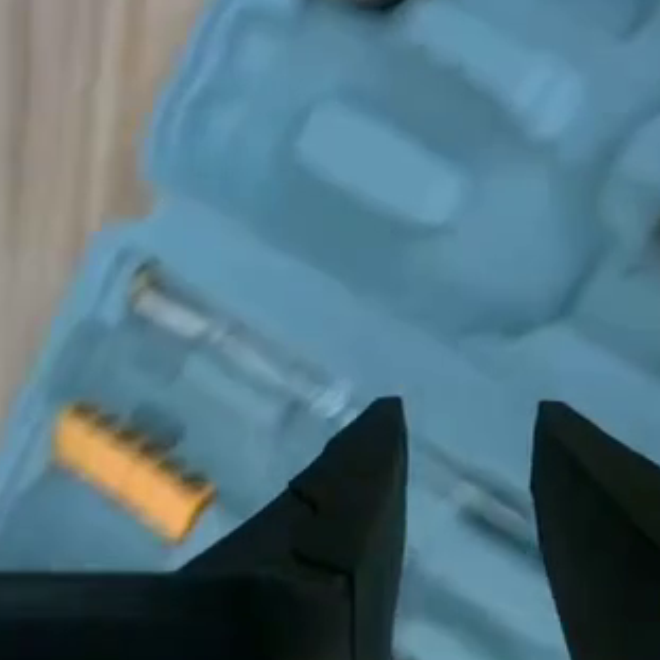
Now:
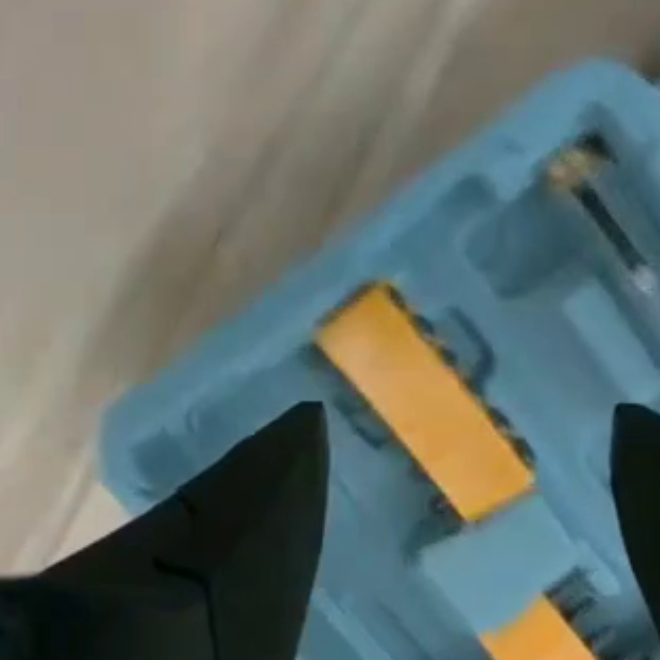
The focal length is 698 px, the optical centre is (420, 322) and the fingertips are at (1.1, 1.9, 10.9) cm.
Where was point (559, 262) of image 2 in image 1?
[176, 349]
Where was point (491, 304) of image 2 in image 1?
[158, 392]
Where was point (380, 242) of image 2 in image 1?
[47, 384]
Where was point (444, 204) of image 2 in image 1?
[74, 346]
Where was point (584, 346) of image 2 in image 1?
[214, 398]
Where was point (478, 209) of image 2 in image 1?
[106, 338]
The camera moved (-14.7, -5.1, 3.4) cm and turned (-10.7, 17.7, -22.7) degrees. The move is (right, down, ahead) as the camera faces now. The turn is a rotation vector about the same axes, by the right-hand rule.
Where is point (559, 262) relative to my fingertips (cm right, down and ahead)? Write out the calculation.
In image 1: (176, 349)
Lens distortion: small
Without the rotation = (176, 349) rotated by (10.7, -17.7, 22.7) degrees = (-71, 47)
Shift in x = -71 − 559 = -630 px
Pixels from centre = -71 − 420 = -491 px
Depth = (focal length × move right − pixels from centre × move ahead) / shift = (698 × (-14.7) − (-491) × 3.4) / (-630) = (-10260.6 − (-1669.4)) / (-630) = -8591.2 / (-630) = 13.6 cm
Right of the camera = (x − centre x) × depth / focal length = (559 − 420) × 13.6 / 698 = 2.7 cm
Down from the camera = (y − centre y) × depth / focal length = (262 − 322) × 13.6 / 698 = -1.2 cm
From the fingertips = (right, down, depth) − fingertips = (2.7, -1.2, 13.6) − (1.1, 1.9, 10.9) = (1.6, -3.1, 2.7) cm
If I closed now, would that point be between the fingertips? no
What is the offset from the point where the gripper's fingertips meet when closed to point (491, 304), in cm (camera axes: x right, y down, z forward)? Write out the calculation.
In image 1: (158, 392)
Lens distortion: small
Without the rotation = (158, 392) rotated by (10.7, -17.7, 22.7) degrees = (-112, 87)
Shift in x = -112 − 491 = -603 px
Pixels from centre = -112 − 420 = -532 px
Depth = (focal length × move right − pixels from centre × move ahead) / shift = (698 × (-14.7) − (-532) × 3.4) / (-603) = (-10260.6 − (-1808.8)) / (-603) = -8451.8 / (-603) = 14.0 cm
Right of the camera = (x − centre x) × depth / focal length = (491 − 420) × 14.0 / 698 = 1.4 cm
Down from the camera = (y − centre y) × depth / focal length = (304 − 322) × 14.0 / 698 = -0.4 cm
From the fingertips = (right, down, depth) − fingertips = (1.4, -0.4, 14.0) − (1.1, 1.9, 10.9) = (0.3, -2.3, 3.1) cm
If I closed now, would that point be between the fingertips? no
